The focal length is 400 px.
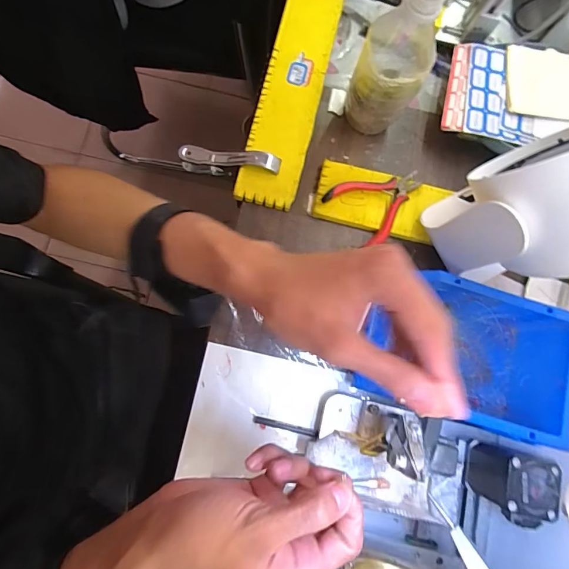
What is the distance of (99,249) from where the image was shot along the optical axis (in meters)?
0.340

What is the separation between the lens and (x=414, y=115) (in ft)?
1.574

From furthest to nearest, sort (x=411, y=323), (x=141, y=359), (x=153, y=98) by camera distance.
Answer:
(x=153, y=98) → (x=141, y=359) → (x=411, y=323)

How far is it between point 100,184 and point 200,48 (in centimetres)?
47.4

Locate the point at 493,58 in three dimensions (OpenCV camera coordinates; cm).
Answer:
(23.7, -25.7, 45.9)

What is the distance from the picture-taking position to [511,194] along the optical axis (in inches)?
11.86

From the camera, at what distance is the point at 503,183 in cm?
30.1

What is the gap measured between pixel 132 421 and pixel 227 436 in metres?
0.150

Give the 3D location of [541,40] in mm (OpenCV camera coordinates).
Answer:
(301, -288, 477)

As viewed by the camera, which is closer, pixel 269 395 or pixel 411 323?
pixel 411 323

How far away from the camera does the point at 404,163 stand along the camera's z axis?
0.472m

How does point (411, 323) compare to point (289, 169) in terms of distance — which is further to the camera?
point (289, 169)

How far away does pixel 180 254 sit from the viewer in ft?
0.871

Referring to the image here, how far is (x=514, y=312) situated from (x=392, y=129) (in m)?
0.243

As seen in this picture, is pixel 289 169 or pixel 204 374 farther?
pixel 289 169

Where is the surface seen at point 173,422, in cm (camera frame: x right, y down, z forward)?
(-13.5, 16.7, 47.7)

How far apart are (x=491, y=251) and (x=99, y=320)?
445 millimetres

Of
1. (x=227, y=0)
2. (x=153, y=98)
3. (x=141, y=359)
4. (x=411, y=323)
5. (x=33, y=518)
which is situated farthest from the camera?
(x=153, y=98)

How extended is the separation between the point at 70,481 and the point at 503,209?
495mm

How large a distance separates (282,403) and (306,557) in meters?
0.173

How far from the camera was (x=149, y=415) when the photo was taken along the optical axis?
474 mm

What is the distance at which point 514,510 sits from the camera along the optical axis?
30.3cm

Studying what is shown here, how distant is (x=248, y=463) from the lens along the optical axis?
0.255 m
